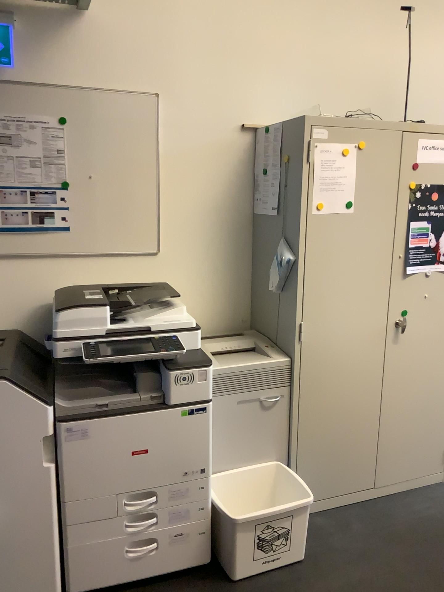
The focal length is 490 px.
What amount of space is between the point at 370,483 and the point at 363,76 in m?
2.19

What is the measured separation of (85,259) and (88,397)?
750 mm

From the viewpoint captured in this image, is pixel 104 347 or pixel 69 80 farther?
pixel 69 80

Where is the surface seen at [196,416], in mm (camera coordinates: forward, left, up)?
(1923, 96, -495)

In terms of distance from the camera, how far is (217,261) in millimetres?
2609

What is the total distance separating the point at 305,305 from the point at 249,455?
2.48 feet

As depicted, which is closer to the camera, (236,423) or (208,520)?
(208,520)

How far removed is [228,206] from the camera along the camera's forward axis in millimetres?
2564

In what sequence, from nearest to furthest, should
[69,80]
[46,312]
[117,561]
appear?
[117,561], [69,80], [46,312]

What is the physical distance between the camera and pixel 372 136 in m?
2.19

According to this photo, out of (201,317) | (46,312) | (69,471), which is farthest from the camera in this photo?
(201,317)

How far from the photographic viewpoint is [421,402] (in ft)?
8.55

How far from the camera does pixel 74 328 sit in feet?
6.19

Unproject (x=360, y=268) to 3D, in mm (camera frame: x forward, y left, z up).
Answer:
(2311, -656, 100)

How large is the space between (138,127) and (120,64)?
279 mm

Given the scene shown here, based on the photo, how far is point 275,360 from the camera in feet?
7.37

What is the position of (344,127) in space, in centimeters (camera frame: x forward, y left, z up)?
(214, -54, 71)

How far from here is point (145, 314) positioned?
202cm

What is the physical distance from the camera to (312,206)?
2.16m

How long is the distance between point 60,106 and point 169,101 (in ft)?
1.65

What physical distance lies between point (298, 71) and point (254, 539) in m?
2.24

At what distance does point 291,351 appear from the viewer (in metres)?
2.27

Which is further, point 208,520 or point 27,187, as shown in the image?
point 27,187
